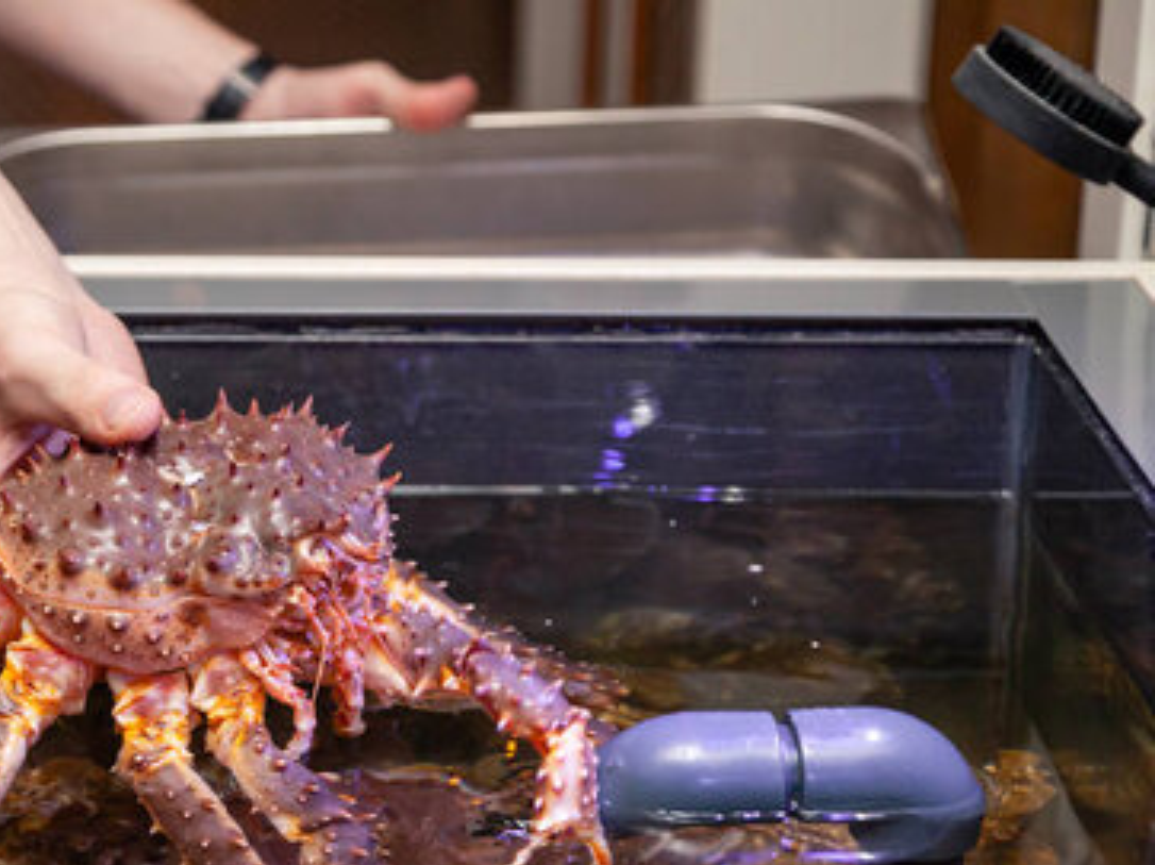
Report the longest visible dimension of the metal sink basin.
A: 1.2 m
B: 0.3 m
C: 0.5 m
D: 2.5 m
C
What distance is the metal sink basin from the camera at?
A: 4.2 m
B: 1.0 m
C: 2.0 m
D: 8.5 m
C
